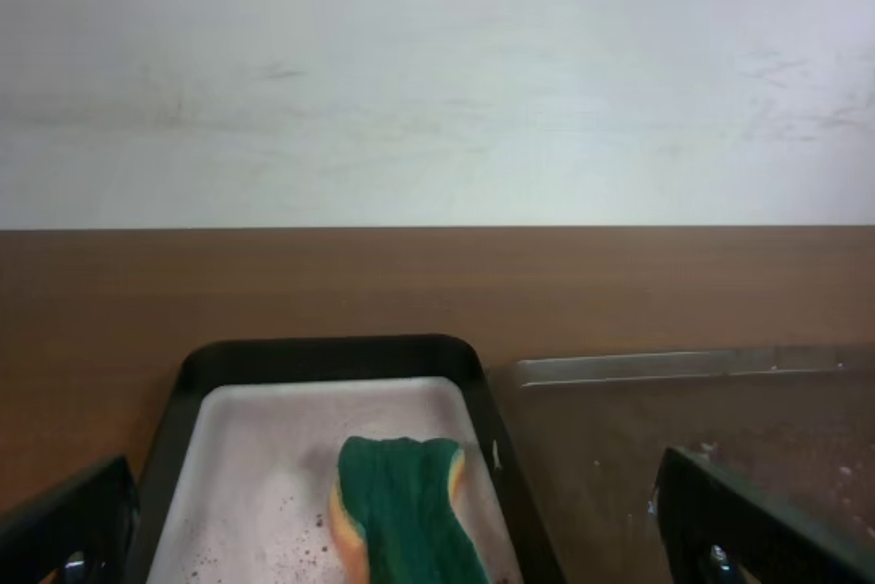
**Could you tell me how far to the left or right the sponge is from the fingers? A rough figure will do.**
2 millimeters right

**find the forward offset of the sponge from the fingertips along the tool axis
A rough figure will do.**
about 88 millimeters

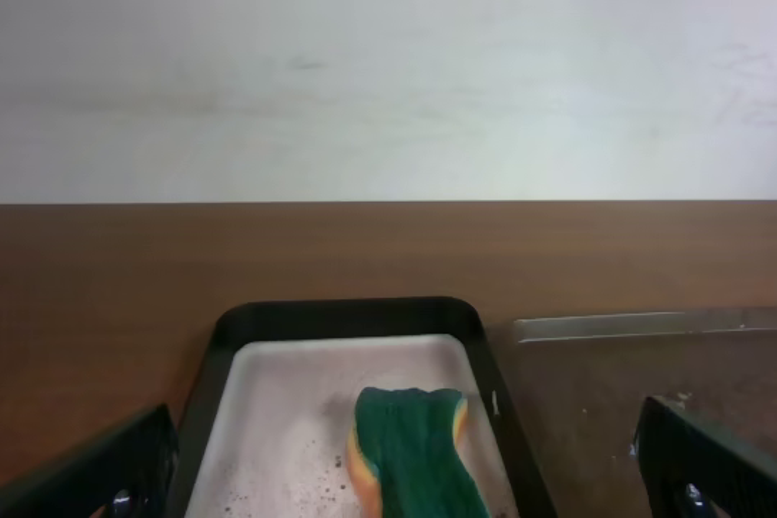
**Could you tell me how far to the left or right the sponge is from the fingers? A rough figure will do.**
2 millimeters right

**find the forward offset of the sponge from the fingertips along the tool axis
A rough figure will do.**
about 88 millimeters

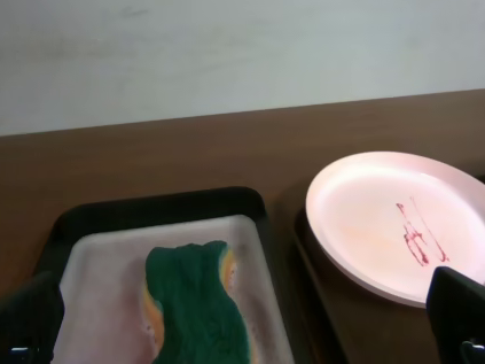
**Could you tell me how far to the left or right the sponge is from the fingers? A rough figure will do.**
38 millimeters left

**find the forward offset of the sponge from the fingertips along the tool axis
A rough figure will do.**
about 110 millimeters

